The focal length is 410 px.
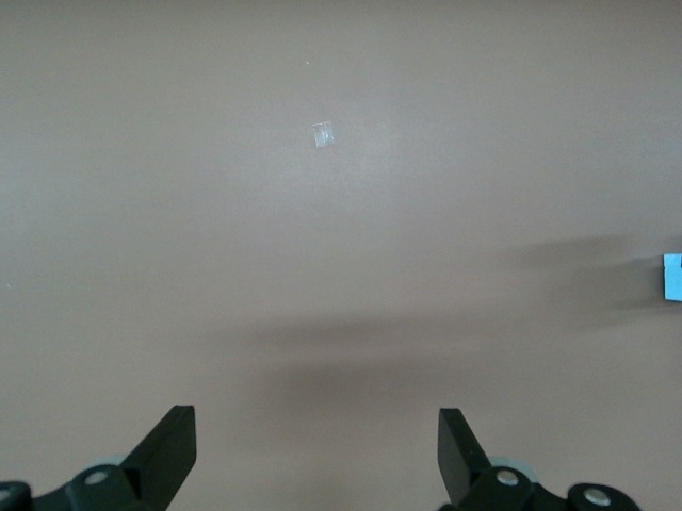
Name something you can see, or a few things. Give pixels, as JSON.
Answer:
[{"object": "blue block", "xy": [672, 277]}]

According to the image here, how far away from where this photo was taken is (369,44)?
0.520m

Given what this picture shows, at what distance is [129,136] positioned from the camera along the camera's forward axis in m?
0.539

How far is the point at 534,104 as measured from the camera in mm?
526

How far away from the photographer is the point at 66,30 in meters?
0.523

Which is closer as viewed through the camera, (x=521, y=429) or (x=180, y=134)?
(x=180, y=134)

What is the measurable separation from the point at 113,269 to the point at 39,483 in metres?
0.335

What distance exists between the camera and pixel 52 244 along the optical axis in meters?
0.556

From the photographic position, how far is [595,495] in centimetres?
9.5

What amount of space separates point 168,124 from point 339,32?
249 millimetres

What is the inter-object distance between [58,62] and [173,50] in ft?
0.494

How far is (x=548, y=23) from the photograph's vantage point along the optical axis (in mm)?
515

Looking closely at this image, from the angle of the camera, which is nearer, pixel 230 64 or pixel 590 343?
pixel 230 64

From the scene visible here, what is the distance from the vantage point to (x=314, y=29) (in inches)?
20.43

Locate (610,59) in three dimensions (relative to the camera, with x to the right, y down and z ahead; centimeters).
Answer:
(33.7, -25.5, 51.8)

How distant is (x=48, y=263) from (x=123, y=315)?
123 mm

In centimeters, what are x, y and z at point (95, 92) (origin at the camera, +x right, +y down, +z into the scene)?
(-32.4, -21.9, 53.2)
